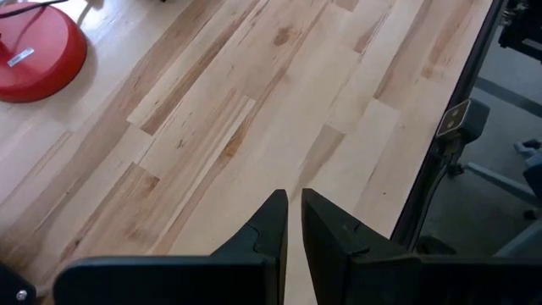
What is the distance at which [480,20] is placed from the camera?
425 mm

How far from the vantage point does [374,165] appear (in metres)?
0.35

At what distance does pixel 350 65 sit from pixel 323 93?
6.2cm

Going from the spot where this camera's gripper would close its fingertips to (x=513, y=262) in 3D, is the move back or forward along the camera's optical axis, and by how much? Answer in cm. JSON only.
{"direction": "back", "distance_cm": 7.4}

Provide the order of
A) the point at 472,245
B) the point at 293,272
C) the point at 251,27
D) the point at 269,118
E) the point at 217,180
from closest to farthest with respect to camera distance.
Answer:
the point at 293,272, the point at 217,180, the point at 269,118, the point at 251,27, the point at 472,245

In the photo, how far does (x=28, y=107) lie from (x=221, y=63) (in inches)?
10.32

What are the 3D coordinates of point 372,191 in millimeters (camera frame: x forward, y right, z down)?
(338, 122, 46)

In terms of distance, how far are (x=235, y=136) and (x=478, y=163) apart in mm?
1304

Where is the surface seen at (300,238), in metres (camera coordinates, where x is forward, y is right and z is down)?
(0.319, 0.032, 0.097)

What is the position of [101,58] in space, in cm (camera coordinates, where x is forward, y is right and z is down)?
(38.6, -24.4, -13.7)

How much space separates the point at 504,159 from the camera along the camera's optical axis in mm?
1227

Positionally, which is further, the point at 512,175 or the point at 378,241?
the point at 512,175

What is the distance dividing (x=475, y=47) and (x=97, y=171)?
0.56 m

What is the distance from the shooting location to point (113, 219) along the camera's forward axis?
1.049 feet

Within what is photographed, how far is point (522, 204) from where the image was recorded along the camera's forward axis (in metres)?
1.19

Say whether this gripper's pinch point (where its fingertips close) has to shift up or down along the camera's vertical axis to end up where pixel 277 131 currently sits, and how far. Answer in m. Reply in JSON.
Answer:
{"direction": "up", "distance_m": 0.049}

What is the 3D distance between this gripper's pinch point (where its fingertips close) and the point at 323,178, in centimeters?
23.9

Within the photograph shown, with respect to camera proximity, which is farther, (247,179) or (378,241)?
(247,179)

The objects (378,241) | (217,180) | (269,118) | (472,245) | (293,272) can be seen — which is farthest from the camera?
(472,245)

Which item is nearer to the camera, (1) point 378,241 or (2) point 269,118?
(1) point 378,241

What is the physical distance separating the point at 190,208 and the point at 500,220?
4.554 ft

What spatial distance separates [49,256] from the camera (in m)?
0.30

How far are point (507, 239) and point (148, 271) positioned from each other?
1.54 m

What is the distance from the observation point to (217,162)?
1.130 feet

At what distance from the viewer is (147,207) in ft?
1.06

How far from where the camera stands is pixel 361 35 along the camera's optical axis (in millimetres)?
411

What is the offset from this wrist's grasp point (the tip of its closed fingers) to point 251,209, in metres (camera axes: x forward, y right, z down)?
(0.218, -0.036, 0.046)
